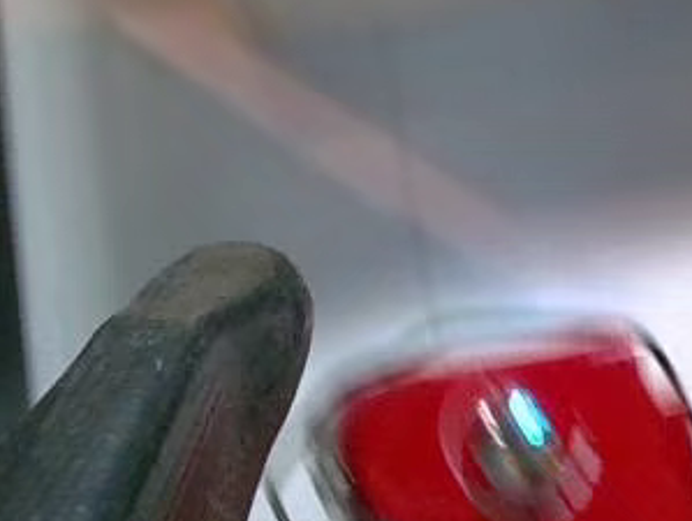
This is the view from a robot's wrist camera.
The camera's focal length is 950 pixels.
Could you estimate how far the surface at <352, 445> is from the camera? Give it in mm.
Estimated at 540 mm.

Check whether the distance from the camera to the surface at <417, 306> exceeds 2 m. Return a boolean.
False

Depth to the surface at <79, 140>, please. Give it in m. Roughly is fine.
Somewhere near 0.85 m.

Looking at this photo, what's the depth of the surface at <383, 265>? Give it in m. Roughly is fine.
I'd say 0.79 m.

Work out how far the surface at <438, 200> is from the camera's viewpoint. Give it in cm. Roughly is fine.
About 79 cm from the camera.

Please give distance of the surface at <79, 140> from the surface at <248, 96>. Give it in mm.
Roughly 152 mm in a straight line.

